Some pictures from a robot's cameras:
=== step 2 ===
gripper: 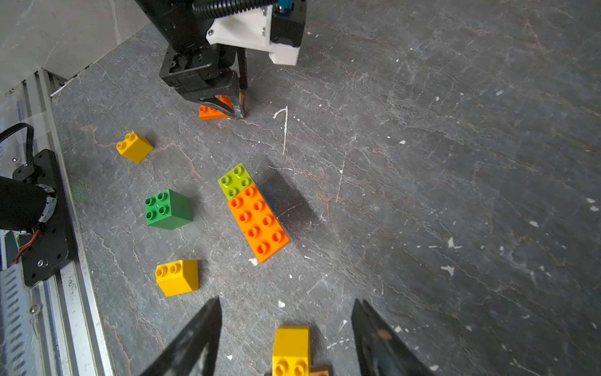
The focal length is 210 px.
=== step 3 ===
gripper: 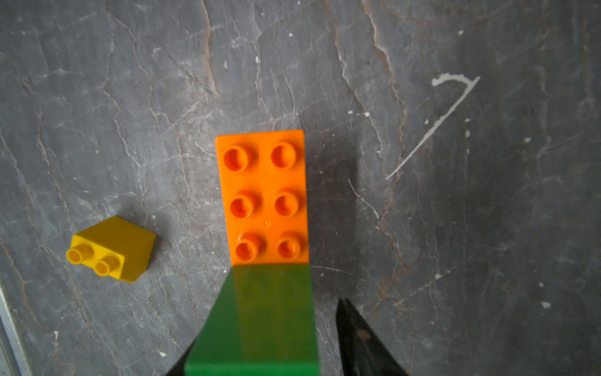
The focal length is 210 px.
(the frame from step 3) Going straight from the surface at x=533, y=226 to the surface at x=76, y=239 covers 27.5 centimeters.
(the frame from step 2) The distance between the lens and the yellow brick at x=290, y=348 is 19.0 centimeters.
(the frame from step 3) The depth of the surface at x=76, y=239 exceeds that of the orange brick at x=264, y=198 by 4.1 centimeters.
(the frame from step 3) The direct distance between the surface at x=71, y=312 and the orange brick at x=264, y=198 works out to 20.5 centimeters.
